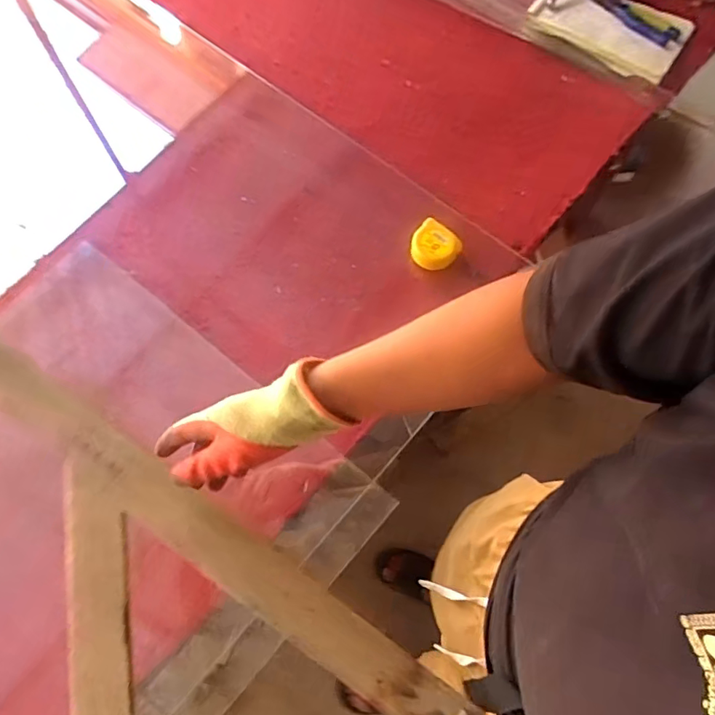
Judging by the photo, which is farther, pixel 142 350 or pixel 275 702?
pixel 275 702

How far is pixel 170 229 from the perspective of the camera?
89.2 cm

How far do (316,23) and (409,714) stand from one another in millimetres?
1177

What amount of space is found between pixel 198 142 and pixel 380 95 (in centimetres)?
34.4

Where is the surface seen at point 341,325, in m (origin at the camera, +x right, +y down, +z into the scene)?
(-0.029, -0.043, 0.824)

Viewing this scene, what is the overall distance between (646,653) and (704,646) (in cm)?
6.1

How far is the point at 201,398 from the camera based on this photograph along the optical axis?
0.775 m

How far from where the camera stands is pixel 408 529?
1551 millimetres

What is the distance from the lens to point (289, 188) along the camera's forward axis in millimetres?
938

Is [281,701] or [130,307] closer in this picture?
[130,307]

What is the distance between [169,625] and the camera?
2.086 feet

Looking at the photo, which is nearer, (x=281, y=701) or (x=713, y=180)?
(x=281, y=701)

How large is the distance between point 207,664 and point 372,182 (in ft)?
3.915

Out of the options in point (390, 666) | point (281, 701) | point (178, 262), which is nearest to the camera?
point (390, 666)

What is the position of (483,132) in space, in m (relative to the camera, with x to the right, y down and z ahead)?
(0.218, -0.390, 0.998)

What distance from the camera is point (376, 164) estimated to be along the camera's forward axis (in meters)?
0.950

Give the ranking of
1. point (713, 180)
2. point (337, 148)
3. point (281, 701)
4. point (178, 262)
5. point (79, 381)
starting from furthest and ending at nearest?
point (713, 180)
point (281, 701)
point (337, 148)
point (178, 262)
point (79, 381)

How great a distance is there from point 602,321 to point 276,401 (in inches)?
11.04

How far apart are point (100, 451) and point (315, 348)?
1.160 feet

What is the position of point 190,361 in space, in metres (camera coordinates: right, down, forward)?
(-0.258, 0.011, 0.795)

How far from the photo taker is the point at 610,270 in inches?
14.55

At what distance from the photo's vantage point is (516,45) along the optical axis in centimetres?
110.0

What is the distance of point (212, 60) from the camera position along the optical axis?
3.667 ft
